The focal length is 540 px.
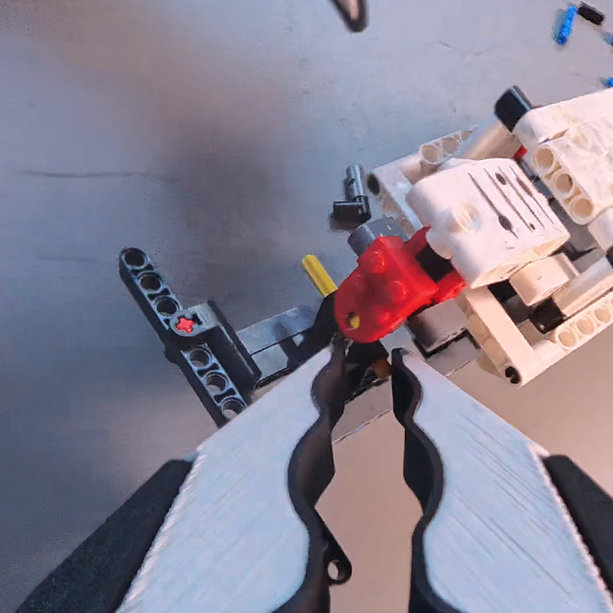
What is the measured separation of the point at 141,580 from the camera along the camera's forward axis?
0.070m

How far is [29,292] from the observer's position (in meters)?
0.216

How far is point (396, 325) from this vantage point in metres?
0.122

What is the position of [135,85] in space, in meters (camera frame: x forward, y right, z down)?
(0.262, -0.069, -0.088)

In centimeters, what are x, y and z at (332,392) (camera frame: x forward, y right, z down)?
(11.8, 0.6, 2.0)

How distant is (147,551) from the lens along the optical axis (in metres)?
0.075

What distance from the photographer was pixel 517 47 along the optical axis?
30.1 cm

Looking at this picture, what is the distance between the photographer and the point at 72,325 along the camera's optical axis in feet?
0.696

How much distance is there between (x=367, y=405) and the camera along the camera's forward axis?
0.147 meters

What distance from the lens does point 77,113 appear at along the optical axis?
0.252 m

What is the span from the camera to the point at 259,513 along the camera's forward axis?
0.263 feet

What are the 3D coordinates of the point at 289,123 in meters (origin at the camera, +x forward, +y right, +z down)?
(0.263, -0.005, -0.077)
